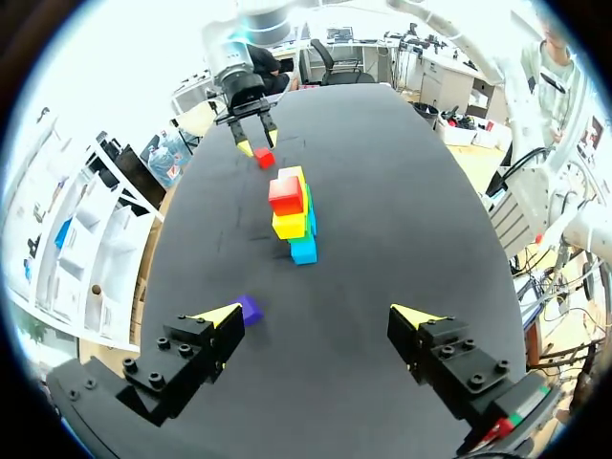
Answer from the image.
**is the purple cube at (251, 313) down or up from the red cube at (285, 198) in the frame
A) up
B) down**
B)

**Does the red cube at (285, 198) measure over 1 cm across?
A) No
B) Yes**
B)

